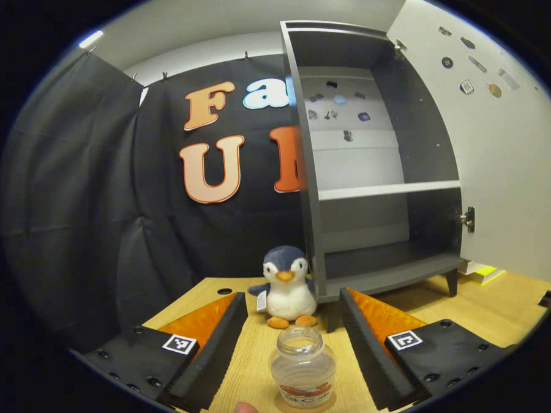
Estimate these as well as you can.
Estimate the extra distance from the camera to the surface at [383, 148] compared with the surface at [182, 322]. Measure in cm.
48.9
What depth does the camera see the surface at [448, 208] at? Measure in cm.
34.9
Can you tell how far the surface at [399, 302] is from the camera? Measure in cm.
39.5
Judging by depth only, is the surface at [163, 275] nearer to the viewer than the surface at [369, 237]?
no
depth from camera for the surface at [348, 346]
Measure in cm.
30.2
